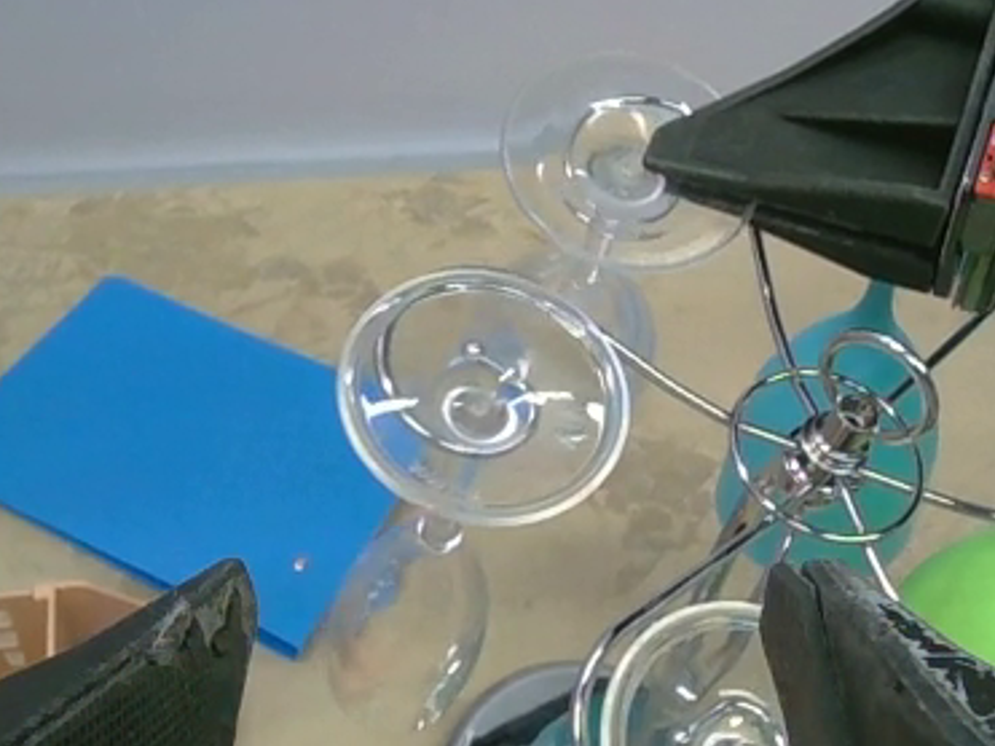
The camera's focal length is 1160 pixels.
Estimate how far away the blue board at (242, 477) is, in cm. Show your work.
Physical size ≈ 22.2 cm
Edge pixels: (19, 362), (365, 541)
Size in the image = √((365 − 19)² + (541 − 362)²) = 390 px
Depth = focal length × physical size / size in the image = 1160 × 22.2 / 390 = 66.0 cm
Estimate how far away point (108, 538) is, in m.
0.582
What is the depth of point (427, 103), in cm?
80.3
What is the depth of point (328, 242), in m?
0.749
